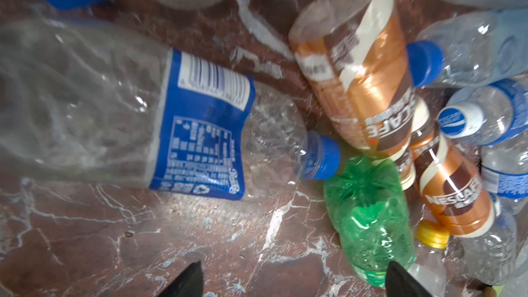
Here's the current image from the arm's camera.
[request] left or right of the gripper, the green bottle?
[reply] Right.
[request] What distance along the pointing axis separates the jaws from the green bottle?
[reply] 0.050 m.
